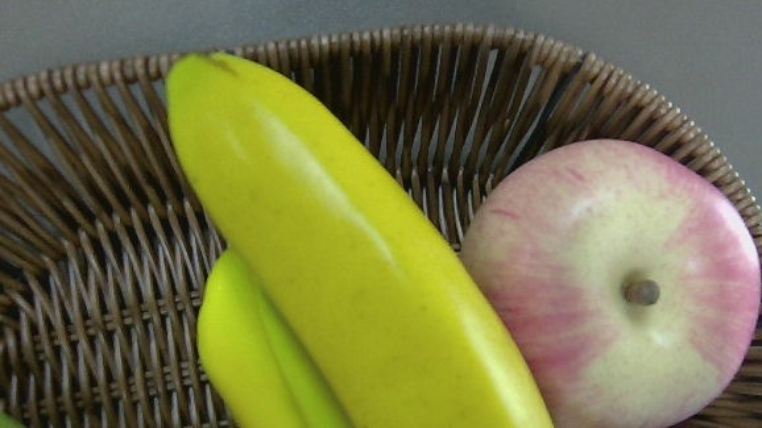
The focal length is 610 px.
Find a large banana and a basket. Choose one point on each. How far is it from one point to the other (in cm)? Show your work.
Large banana: pixel (429, 375), depth ≈ 12.6 cm
Basket: pixel (110, 242), depth ≈ 20.4 cm
Difference in the image plane ≈ 11.1 cm
Depth difference = 20.4 − 12.6 = 7.8 cm
Distance = √(difference in the image plane² + depth difference²) = √(11.1² + 7.8²) = 13.6 cm
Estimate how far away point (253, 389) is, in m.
0.157
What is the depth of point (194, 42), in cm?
21.8
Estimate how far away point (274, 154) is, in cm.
13.1
